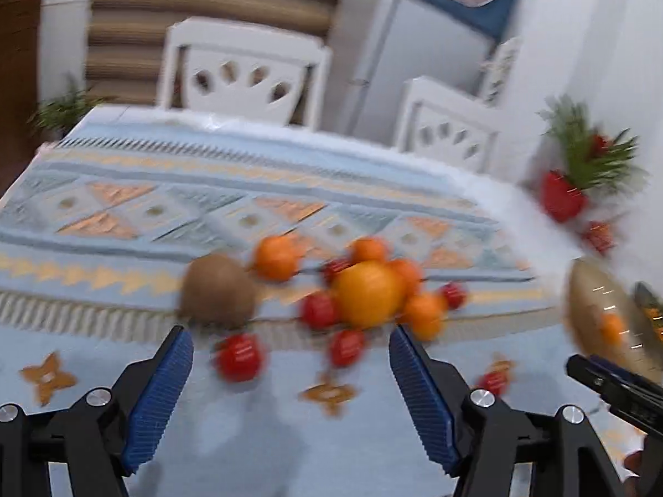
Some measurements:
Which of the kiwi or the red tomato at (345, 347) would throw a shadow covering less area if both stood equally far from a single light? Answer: the red tomato
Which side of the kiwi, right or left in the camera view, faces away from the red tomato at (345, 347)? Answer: left
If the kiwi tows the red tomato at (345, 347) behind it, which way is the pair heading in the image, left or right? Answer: left
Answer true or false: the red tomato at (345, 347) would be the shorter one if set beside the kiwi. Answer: true
